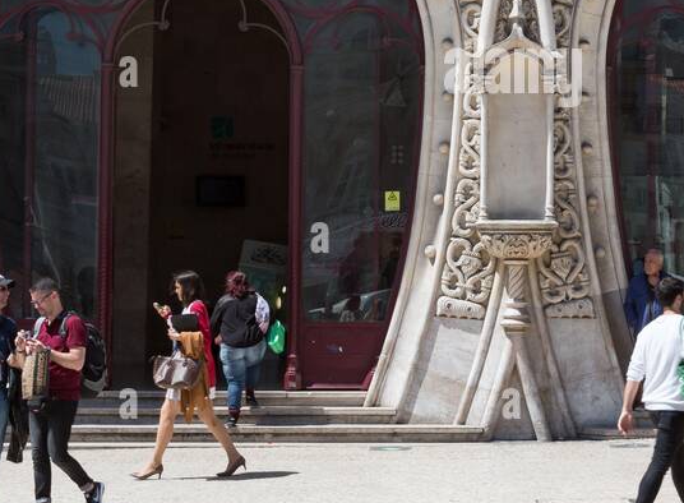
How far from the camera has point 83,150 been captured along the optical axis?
1741 centimetres

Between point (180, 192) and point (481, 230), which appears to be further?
point (180, 192)

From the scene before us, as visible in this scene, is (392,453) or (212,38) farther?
(212,38)

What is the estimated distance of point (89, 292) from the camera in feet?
57.3

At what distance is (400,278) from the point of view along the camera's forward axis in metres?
17.1

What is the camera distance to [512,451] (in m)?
15.5

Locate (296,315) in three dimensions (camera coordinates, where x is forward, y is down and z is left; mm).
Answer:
(17293, 615, 428)

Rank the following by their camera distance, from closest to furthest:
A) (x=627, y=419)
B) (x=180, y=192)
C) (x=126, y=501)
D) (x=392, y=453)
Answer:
(x=627, y=419)
(x=126, y=501)
(x=392, y=453)
(x=180, y=192)

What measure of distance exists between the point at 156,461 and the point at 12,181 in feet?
14.3

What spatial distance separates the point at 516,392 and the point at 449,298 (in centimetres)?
108

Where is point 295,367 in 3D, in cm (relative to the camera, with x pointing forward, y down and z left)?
(1726, 110, 44)

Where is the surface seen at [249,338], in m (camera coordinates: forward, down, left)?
(16.42, 0.79, 0.83)

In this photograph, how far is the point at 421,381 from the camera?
54.5ft

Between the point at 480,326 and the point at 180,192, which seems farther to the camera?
the point at 180,192

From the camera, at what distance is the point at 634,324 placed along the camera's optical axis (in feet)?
52.5

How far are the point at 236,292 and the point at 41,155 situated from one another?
2484 millimetres

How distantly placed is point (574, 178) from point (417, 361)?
224 centimetres

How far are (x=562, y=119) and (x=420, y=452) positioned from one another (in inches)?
133

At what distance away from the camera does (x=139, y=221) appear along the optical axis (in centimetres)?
2464

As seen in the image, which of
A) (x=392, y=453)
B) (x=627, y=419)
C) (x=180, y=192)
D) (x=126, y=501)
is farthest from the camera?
(x=180, y=192)

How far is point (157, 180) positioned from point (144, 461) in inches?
393

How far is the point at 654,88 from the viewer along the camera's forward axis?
16974mm

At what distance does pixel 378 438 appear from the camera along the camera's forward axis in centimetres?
1641
